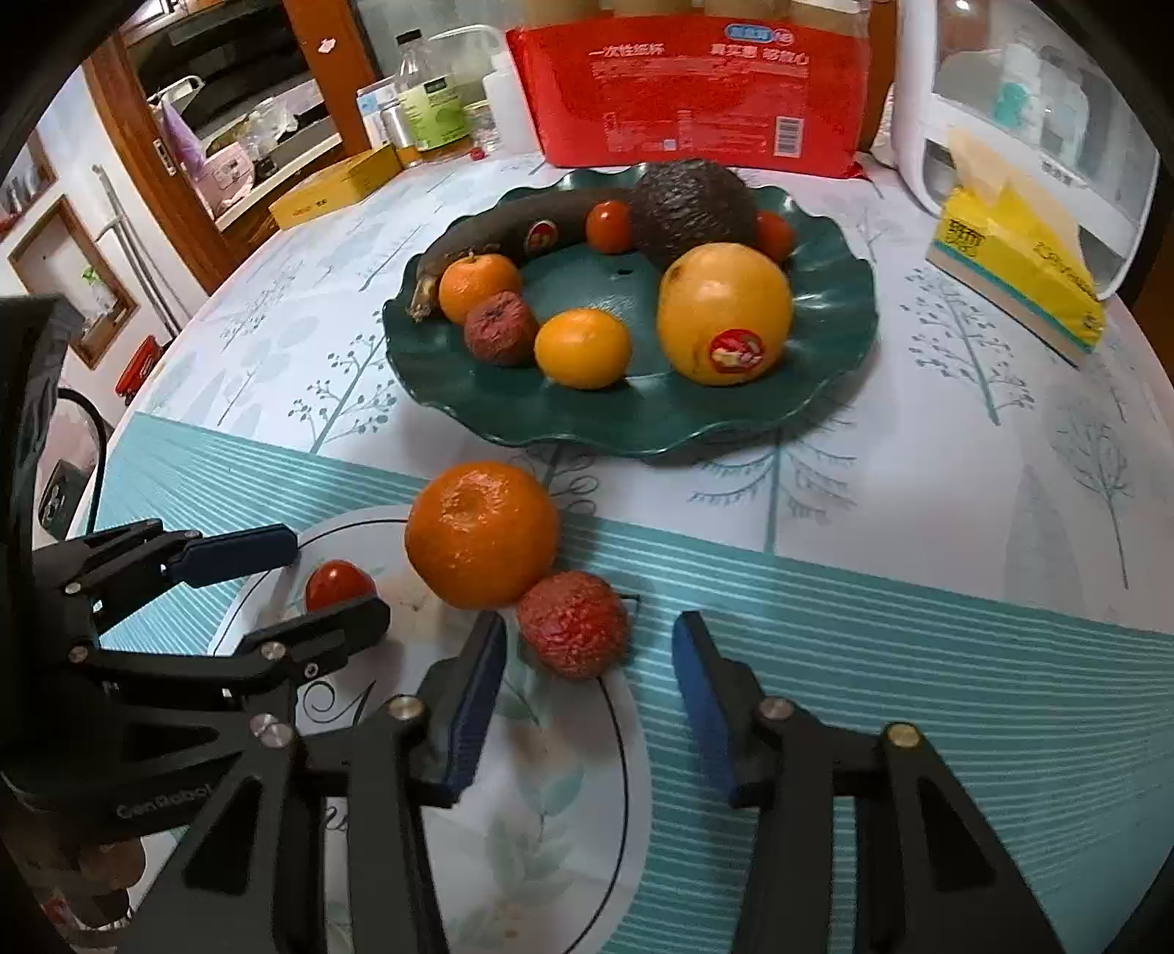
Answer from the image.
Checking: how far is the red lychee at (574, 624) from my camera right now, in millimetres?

It's roughly 108mm from the lens.

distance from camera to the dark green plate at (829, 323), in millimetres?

It's about 157mm away.

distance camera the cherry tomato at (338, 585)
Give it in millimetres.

It's 129mm away.

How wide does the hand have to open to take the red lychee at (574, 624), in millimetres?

Maybe 27mm.

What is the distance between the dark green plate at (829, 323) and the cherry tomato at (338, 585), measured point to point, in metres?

Around 0.211m, point to point.

